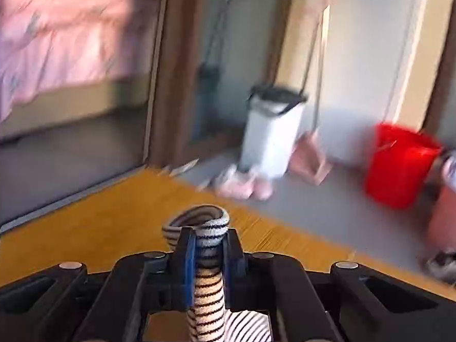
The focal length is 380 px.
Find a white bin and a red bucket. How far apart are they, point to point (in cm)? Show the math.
White bin: at (274, 118), depth ≈ 151.6 cm
Red bucket: at (405, 154), depth ≈ 147.8 cm
Offset across the image ≈ 59.9 cm
Depth offset = 151.6 - 147.8 = 3.8 cm
Total distance = √(offset across the image² + depth offset²) = √(59.9² + 3.8²) = 60.0 cm
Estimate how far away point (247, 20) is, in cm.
190.3
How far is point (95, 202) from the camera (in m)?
0.398
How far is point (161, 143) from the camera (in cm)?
141.8
